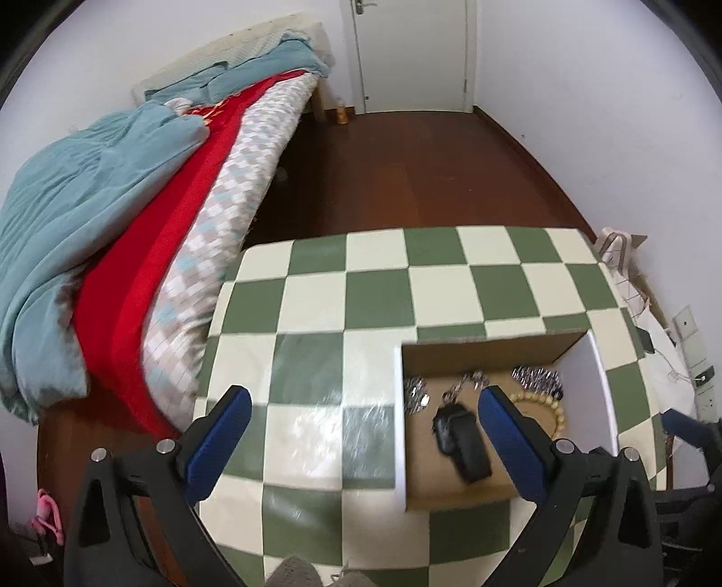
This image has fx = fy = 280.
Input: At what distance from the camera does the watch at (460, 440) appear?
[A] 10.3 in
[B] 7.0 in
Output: B
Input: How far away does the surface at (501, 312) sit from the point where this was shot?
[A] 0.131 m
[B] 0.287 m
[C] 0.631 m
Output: B
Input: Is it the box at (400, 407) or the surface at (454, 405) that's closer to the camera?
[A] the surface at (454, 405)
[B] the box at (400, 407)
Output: B
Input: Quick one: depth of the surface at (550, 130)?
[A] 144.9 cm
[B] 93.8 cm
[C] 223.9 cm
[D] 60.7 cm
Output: B
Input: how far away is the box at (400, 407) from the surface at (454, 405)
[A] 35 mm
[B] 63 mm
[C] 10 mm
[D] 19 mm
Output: B
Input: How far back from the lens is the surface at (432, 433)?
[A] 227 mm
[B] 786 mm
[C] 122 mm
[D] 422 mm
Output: A
